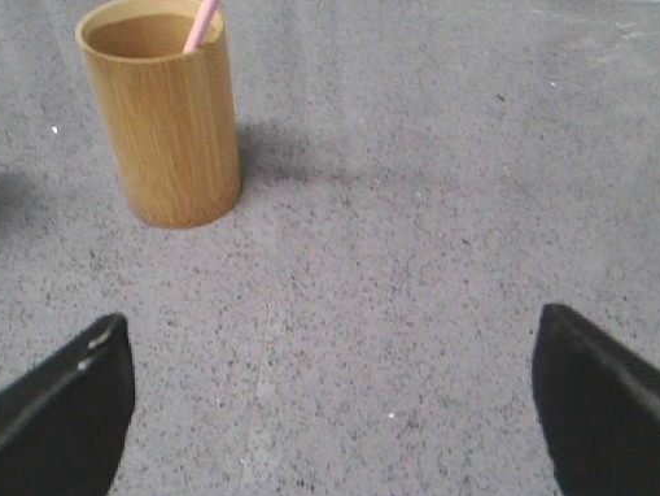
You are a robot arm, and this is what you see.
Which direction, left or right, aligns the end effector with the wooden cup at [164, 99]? Left.
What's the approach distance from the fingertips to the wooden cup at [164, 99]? Approximately 9.7 inches.
